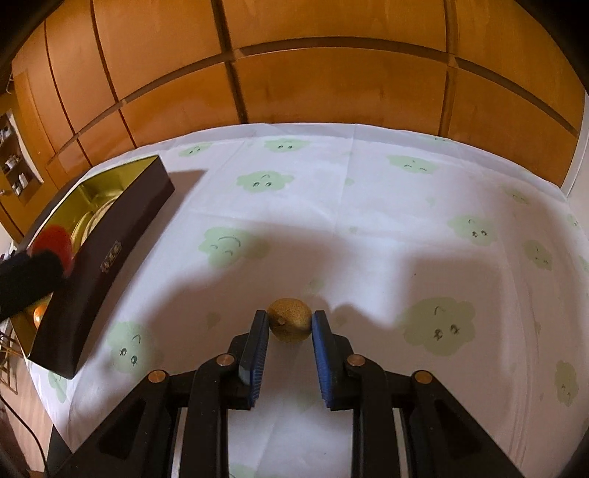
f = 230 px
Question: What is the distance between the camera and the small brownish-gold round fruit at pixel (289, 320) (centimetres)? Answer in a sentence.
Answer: The camera sees the small brownish-gold round fruit at pixel (289, 320) at a depth of 12 centimetres.

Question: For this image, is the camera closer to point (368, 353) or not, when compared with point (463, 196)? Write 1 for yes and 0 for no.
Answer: 1

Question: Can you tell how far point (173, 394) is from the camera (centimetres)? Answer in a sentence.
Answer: The depth of point (173, 394) is 6 centimetres.

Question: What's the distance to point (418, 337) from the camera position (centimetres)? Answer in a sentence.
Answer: The estimated depth of point (418, 337) from the camera is 13 centimetres.

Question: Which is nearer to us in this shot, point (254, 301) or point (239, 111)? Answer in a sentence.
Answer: Between point (254, 301) and point (239, 111), the one that comes first in depth is point (254, 301).

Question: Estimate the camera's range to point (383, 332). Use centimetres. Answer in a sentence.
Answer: The range from the camera to point (383, 332) is 13 centimetres.

